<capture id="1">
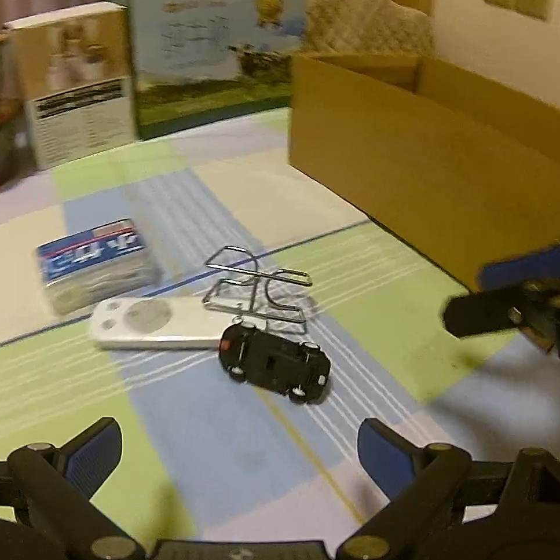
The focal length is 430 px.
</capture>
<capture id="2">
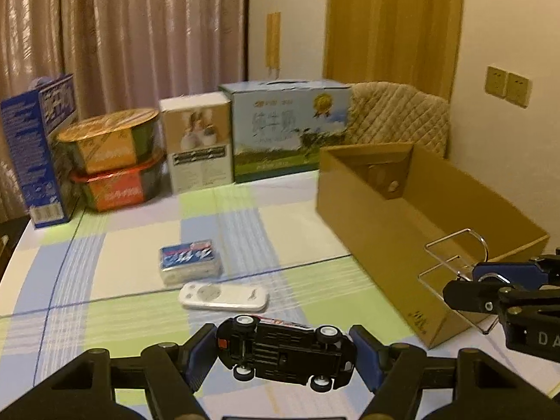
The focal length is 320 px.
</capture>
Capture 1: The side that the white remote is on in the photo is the left.
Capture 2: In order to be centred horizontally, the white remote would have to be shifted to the right.
